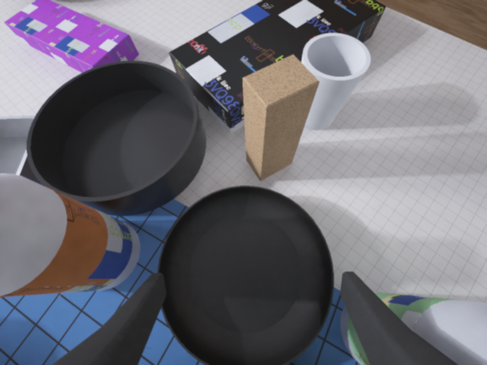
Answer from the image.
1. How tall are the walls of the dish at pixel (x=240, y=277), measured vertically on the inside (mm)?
24
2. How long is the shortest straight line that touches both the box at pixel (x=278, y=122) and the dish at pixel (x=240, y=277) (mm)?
17
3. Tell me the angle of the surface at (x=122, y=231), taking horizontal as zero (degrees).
90
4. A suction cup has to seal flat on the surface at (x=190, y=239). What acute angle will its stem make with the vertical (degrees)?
33
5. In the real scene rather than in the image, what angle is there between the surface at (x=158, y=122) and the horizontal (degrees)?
0
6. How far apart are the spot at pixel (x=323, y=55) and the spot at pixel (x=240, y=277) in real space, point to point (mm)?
211
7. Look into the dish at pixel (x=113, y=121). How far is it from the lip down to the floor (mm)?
36
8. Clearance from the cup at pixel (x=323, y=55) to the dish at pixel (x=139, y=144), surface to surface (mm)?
96
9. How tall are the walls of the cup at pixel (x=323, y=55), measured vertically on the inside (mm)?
68
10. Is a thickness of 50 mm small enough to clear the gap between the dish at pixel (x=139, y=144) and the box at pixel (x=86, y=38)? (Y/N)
N
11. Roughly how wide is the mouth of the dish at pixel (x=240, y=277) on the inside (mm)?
127
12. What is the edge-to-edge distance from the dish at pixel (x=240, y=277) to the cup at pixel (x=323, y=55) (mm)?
89
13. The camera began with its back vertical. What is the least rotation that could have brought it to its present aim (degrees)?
67
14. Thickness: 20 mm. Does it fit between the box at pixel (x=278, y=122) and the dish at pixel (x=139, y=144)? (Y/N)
Y
